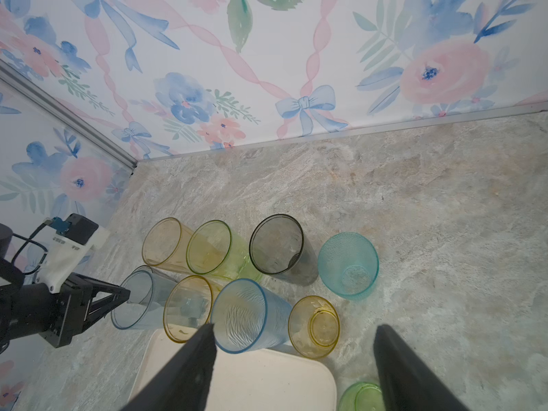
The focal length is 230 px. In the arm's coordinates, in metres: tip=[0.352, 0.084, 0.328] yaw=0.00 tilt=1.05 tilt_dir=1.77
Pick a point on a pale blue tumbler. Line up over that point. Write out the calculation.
Pale blue tumbler: pixel (243, 334)
Spot straight below the gripper: (366, 354)
Error right in the picture ≈ -0.173 m
Error up in the picture ≈ 0.021 m
Picture right, in the arm's axes = (cos(yaw), sin(yaw)) = (cos(0.00), sin(0.00)) = (1.000, 0.000)
Picture up, in the arm's axes = (-sin(yaw), cos(yaw)) = (0.000, 1.000)
Move = error right * picture right + error up * picture up = -0.173 * (1.000, 0.000) + 0.021 * (0.000, 1.000) = (-0.173, 0.021) m
Target = tip + move = (0.352, 0.084) + (-0.173, 0.021) = (0.179, 0.105) m
Length of the move = sqrt((-0.173)^2 + 0.021^2) = 0.174 m
Already lined up (within 0.02 m)? 0.174 >= 0.02, so no
